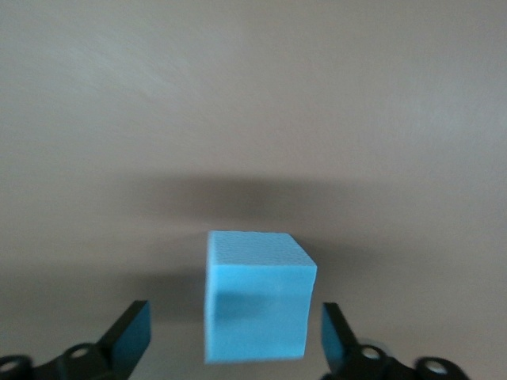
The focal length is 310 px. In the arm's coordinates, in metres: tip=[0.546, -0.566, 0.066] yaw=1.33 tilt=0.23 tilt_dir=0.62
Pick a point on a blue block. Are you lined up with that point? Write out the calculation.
Blue block: at (258, 294)
Spot straight below the gripper: (236, 309)
Gap right in the picture: about 0.010 m
Gap up in the picture: about 0.012 m
Picture right, in the arm's axes = (cos(yaw), sin(yaw)) = (cos(1.33), sin(1.33)) = (0.238, 0.971)
Picture up, in the arm's axes = (-sin(yaw), cos(yaw)) = (-0.971, 0.238)
Move = gap right * picture right + gap up * picture up = 0.010 * (0.238, 0.971) + 0.012 * (-0.971, 0.238) = (-0.009, 0.013) m
New position = tip + move = (0.546, -0.566) + (-0.009, 0.013) = (0.537, -0.553) m
Distance to move = sqrt((-0.009)^2 + 0.013^2) = 0.016 m
Lined up (within 0.02 m)? 0.016 < 0.02, so yes
